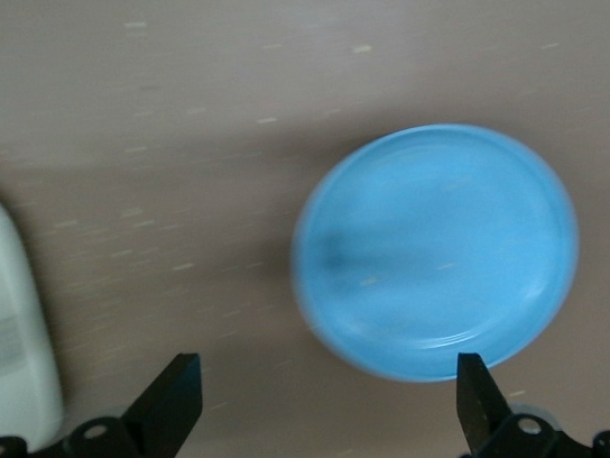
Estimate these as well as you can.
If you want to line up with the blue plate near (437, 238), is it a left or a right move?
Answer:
right
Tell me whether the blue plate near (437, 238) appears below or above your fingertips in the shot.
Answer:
above
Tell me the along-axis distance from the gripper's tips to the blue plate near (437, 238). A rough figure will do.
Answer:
approximately 0.16 meters
